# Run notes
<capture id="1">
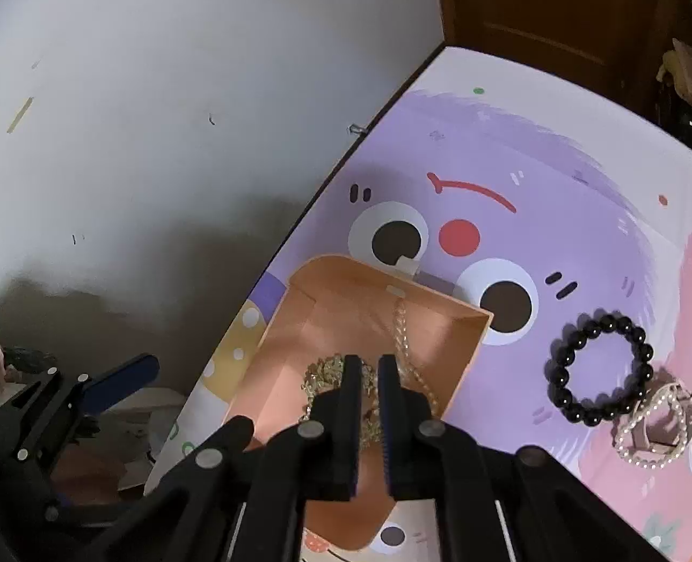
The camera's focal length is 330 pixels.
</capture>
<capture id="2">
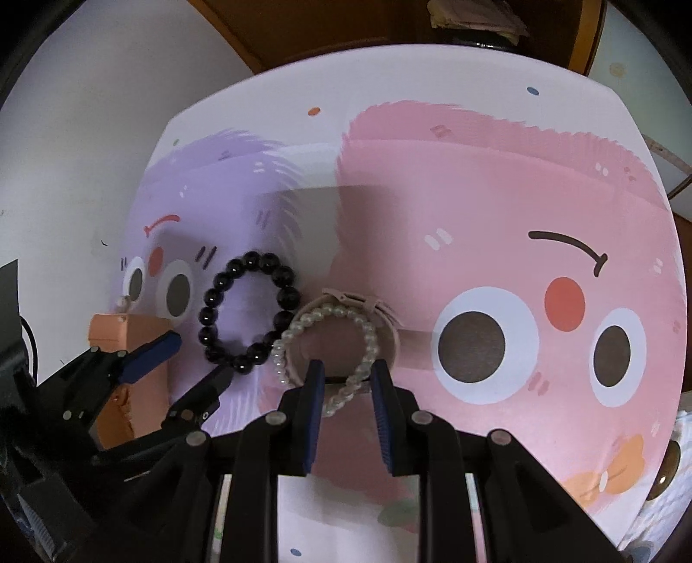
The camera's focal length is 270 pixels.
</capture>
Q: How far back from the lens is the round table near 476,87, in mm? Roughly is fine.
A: 155 mm
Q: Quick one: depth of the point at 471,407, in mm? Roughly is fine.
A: 131 mm
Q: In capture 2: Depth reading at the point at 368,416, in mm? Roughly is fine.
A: 147 mm
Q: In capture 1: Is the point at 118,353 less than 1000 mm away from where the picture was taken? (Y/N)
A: Y
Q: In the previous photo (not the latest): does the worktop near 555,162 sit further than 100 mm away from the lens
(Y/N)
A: Y
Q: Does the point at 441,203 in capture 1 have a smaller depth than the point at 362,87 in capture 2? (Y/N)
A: N
